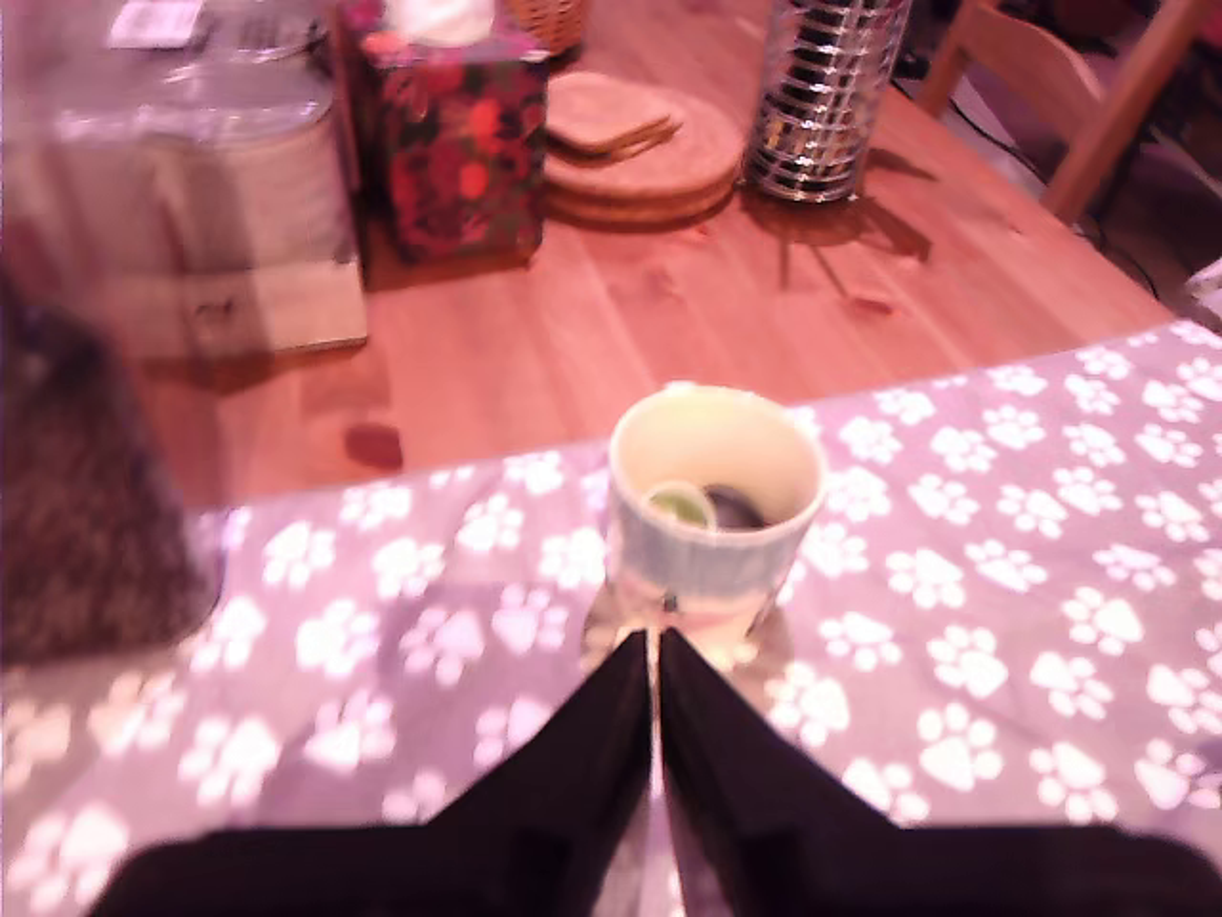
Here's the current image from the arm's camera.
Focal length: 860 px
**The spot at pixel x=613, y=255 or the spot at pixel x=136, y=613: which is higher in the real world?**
the spot at pixel x=136, y=613

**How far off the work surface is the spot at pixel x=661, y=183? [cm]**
3.0 cm

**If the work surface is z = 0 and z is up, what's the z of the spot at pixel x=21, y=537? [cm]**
6.8 cm

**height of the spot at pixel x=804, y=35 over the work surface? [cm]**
11.4 cm

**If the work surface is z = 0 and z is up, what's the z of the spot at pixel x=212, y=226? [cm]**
7.7 cm

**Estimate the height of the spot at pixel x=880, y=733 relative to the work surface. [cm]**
0.0 cm

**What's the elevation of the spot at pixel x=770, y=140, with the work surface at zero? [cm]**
4.5 cm

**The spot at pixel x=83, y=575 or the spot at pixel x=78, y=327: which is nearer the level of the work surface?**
the spot at pixel x=83, y=575

